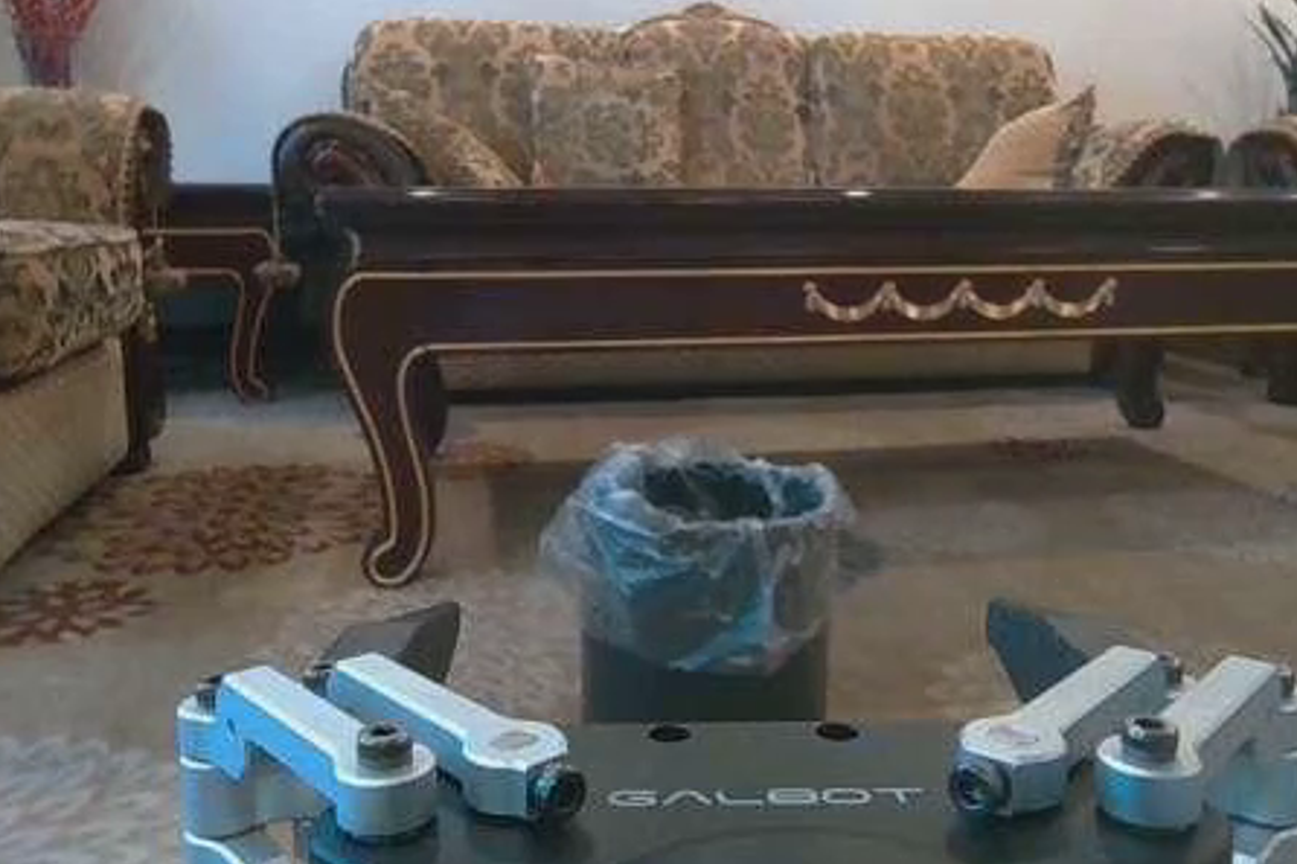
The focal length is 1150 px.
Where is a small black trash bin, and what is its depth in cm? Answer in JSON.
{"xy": [693, 548], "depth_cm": 92.1}
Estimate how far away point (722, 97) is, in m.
3.291
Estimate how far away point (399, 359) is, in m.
1.469
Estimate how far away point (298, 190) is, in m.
2.475
